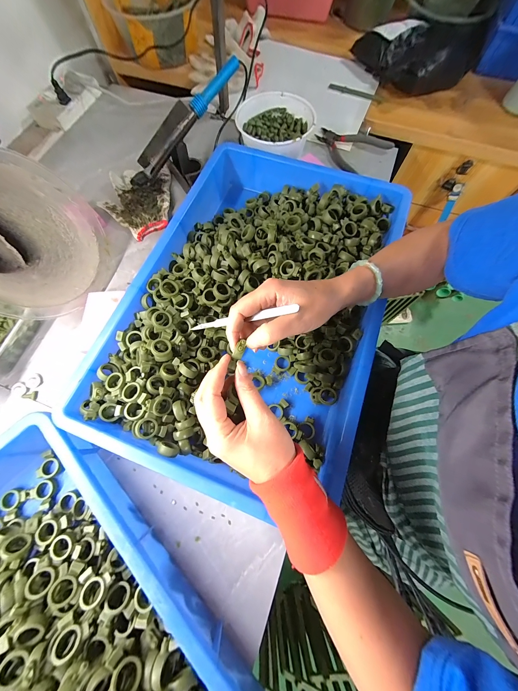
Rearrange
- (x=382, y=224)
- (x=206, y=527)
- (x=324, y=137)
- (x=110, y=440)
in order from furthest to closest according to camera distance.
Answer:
1. (x=324, y=137)
2. (x=382, y=224)
3. (x=206, y=527)
4. (x=110, y=440)

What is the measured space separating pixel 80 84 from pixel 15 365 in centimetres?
76.0

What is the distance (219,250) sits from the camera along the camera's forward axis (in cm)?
36.2

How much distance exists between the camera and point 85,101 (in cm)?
62.7

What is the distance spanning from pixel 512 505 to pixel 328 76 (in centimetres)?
100.4

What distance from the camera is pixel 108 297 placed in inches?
15.81

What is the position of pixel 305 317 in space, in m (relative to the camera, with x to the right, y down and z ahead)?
(0.047, -0.028, 0.230)

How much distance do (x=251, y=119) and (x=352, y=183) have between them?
1.016 feet

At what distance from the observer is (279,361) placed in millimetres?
384

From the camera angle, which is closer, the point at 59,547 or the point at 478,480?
the point at 478,480

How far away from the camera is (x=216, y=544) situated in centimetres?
31.6

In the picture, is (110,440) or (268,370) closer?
(110,440)

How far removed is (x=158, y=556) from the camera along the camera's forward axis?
287mm

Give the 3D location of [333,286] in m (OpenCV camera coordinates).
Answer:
(0.082, -0.065, 0.251)

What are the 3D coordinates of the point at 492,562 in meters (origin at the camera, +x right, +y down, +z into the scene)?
(0.159, 0.148, 0.156)

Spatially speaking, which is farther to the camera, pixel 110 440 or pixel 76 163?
pixel 76 163

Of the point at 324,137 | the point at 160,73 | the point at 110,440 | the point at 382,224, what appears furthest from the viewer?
the point at 160,73

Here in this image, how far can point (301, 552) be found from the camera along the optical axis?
0.207m

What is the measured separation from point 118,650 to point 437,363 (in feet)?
1.488

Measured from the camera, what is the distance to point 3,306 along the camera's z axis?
12.74 inches

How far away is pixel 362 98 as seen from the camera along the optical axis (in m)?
0.603

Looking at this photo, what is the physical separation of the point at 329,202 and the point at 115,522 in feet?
1.859

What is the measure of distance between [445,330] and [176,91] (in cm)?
146.9
